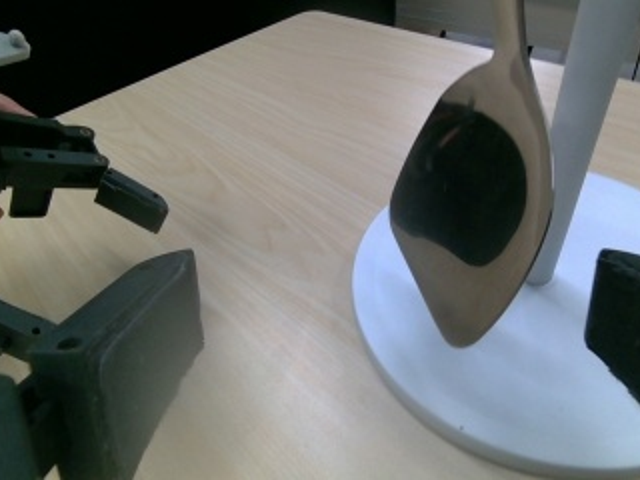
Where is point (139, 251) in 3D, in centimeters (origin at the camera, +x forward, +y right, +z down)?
(32.8, -13.1, 0.8)

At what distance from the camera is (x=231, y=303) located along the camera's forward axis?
275 millimetres

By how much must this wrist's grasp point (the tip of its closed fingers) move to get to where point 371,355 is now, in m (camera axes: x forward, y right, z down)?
(0.113, 0.009, 0.053)

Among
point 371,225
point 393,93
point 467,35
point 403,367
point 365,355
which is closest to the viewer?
point 403,367

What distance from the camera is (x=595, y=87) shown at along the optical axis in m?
0.15

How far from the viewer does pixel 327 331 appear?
24.8cm

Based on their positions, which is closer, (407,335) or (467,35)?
(407,335)

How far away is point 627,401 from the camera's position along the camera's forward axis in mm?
181

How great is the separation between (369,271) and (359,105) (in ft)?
0.77

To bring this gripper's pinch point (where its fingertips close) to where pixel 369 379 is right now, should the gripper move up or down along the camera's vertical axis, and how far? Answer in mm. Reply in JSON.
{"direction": "down", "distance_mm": 65}

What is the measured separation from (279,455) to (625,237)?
0.23m

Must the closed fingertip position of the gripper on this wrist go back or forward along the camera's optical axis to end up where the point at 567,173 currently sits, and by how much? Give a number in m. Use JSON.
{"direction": "forward", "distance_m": 0.068}

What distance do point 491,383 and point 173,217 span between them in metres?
0.26

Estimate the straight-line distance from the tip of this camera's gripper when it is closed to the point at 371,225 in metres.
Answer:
0.18

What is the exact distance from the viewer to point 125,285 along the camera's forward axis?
79mm

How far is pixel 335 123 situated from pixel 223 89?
0.565 feet

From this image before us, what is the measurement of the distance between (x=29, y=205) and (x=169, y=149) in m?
0.19

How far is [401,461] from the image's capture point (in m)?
0.19

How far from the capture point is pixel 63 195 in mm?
396

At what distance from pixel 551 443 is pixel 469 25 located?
1.69m

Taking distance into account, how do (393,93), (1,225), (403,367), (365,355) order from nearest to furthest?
(403,367) → (365,355) → (1,225) → (393,93)

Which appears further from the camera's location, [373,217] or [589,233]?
[373,217]

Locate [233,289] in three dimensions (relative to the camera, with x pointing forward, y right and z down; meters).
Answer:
(0.283, -0.055, 0.031)

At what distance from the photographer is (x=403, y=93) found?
1.443 feet

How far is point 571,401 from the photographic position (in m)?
0.19

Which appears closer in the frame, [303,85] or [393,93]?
[393,93]

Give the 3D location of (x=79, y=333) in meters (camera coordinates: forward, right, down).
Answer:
(0.065, -0.035, 0.013)
